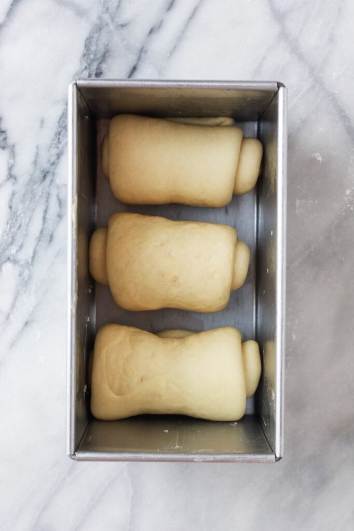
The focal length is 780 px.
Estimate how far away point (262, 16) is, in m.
0.541
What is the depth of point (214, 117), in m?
0.526
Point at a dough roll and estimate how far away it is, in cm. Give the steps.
Position in the image: (169, 374)
Edges: (92, 372), (258, 375)
Size in the image = sqrt((258 - 92)^2 + (375 - 372)^2) = 166 px
Actual size ≈ 10.7 cm
Distance = focal length * actual size / size in the image = 780 * 10.7 / 166 = 50.3 cm
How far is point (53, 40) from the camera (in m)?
0.539
